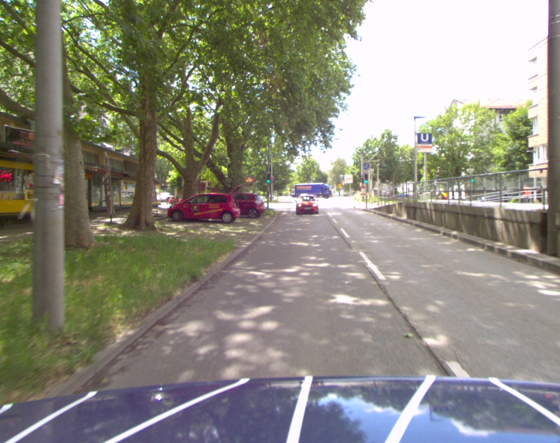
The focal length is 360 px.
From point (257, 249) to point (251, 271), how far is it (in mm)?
3184

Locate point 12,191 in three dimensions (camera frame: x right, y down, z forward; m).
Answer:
(-10.52, -1.27, 15.26)

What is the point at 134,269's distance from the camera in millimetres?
7073

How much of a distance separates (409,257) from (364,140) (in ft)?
224

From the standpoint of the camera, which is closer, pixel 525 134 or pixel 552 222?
pixel 552 222

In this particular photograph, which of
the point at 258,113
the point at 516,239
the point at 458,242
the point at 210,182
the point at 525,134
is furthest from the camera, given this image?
the point at 210,182

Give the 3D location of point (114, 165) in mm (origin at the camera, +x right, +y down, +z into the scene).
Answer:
(-11468, -4015, 26269)

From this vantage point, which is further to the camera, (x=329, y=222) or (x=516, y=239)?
(x=329, y=222)

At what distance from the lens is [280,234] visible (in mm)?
14941

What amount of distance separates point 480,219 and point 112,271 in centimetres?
909

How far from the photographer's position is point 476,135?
1845 inches

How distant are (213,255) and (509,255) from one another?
21.3 ft

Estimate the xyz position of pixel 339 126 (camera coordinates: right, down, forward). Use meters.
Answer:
(4.13, -6.35, 23.56)

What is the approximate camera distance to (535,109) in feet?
103

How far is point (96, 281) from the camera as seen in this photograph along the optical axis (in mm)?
6248

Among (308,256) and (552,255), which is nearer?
(552,255)

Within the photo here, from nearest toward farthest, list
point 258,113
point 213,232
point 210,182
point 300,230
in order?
point 213,232 < point 300,230 < point 258,113 < point 210,182

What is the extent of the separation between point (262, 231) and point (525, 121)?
112 ft

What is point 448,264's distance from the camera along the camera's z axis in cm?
760

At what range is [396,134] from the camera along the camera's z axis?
73.4 metres

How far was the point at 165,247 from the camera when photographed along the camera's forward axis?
9270 millimetres

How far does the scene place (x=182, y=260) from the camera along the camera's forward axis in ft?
26.3

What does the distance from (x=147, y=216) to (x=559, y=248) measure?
12531 mm
